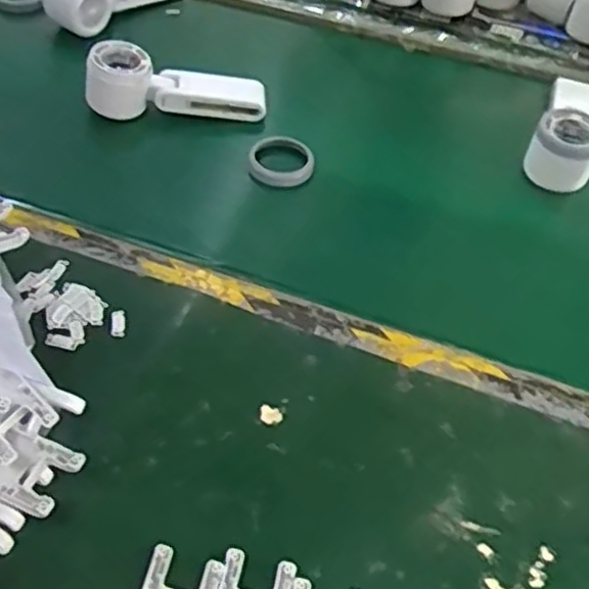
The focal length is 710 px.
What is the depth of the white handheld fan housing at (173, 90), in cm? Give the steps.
Endpoints: (85, 83), (263, 84)
Actual size ≈ 16.8 cm
Size in pixels = √((263 − 85)² + (84 − 83)²) = 178 px
Depth = focal length × actual size / size in pixels = 710 × 16.8 / 178 = 67.0 cm
